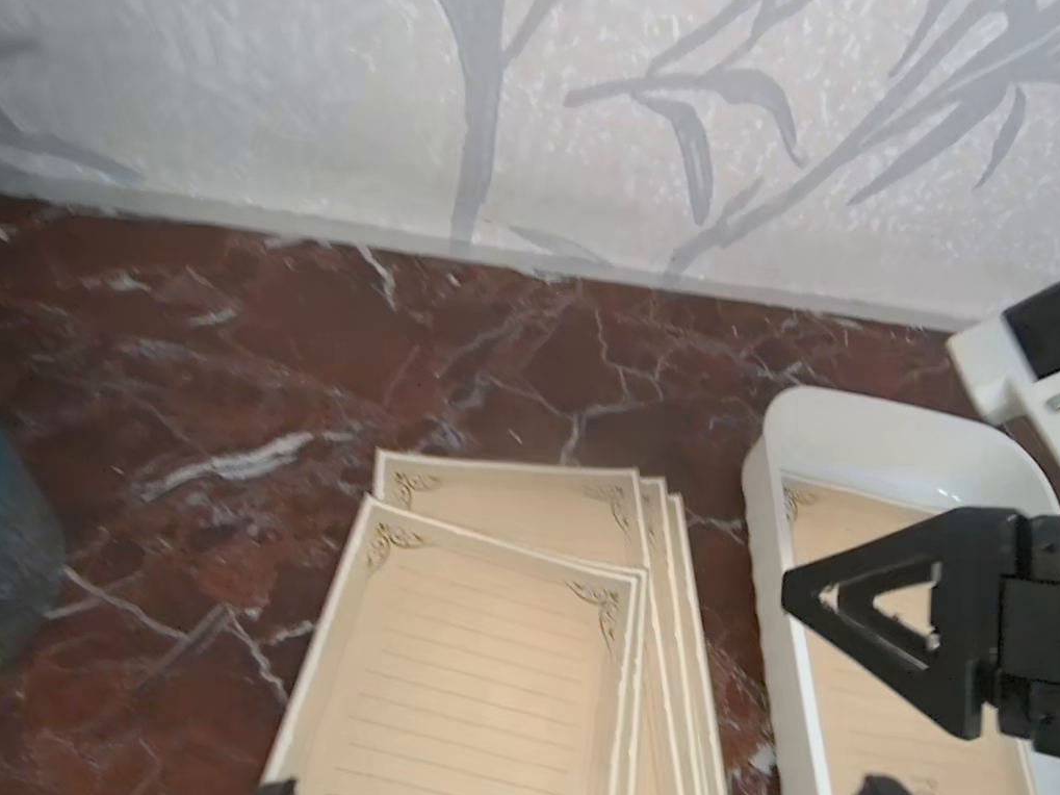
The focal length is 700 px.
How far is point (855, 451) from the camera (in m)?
0.555
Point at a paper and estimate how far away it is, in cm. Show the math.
Position in the image: (460, 723)
Edges: (268, 769), (631, 788)
Size in the image = sqrt((631 - 268)^2 + (788 - 769)^2) = 363 px
Physical size: about 19.7 cm
Distance from the camera = focal length * physical size / size in the image = 700 * 19.7 / 363 = 38.0 cm
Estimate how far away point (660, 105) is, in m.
0.535
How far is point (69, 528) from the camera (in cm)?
38.8
